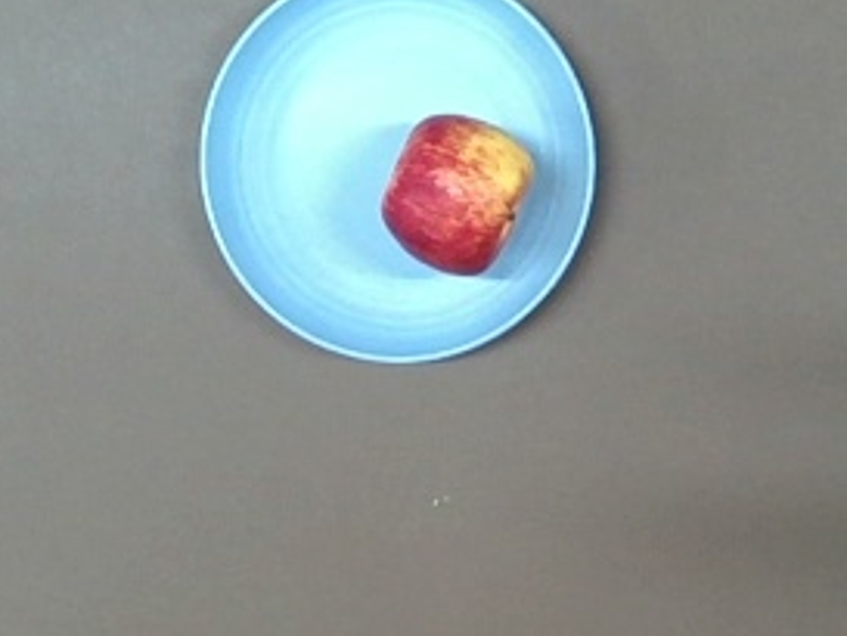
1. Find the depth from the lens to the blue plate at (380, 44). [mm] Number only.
613
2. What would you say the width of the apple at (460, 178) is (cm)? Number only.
6.2
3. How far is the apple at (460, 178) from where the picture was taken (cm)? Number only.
55.4
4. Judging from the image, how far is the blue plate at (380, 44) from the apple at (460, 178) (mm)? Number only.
107
